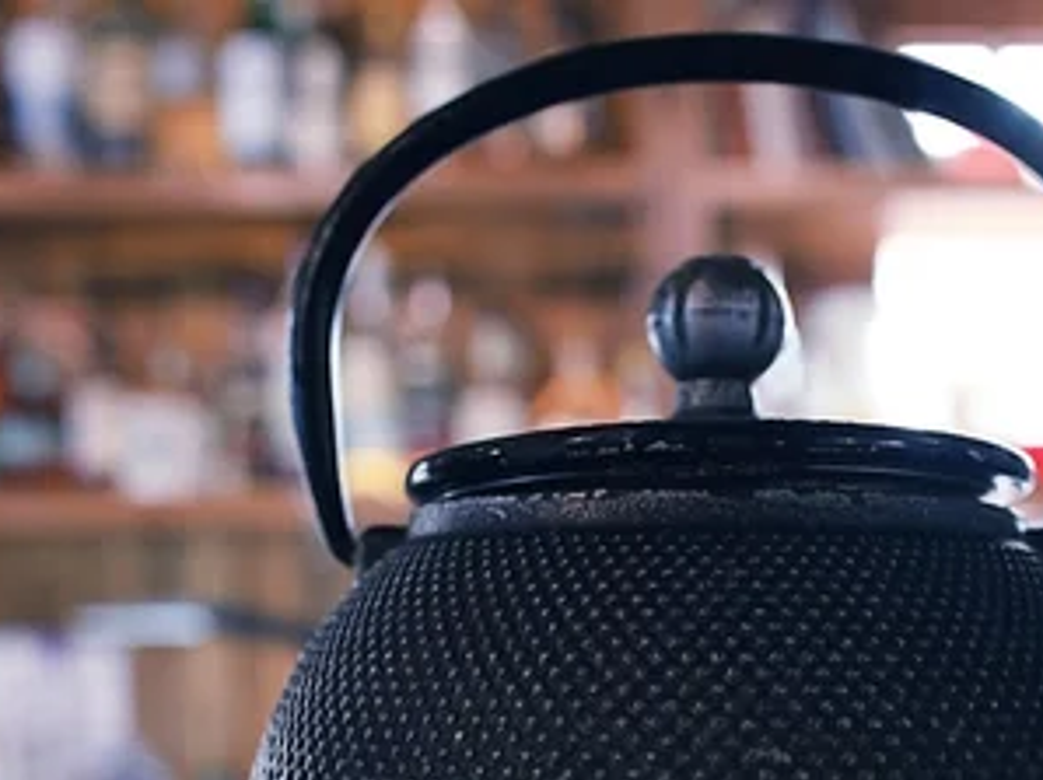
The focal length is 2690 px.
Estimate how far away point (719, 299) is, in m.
0.440
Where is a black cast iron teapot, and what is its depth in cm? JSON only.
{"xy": [736, 645], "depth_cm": 40.0}
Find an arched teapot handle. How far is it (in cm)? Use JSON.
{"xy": [719, 71], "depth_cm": 46.0}
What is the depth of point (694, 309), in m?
0.441
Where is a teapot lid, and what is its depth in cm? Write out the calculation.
Position in the image: (722, 424)
Opposite edges: (421, 459), (1030, 466)
Apparent size = √((1030 − 421)² + (466 − 459)²) = 609 px
Actual size ≈ 9.7 cm
Depth = focal length × actual size / apparent size = 2690 × 9.7 / 609 = 42.8 cm
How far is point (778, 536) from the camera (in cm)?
41.4
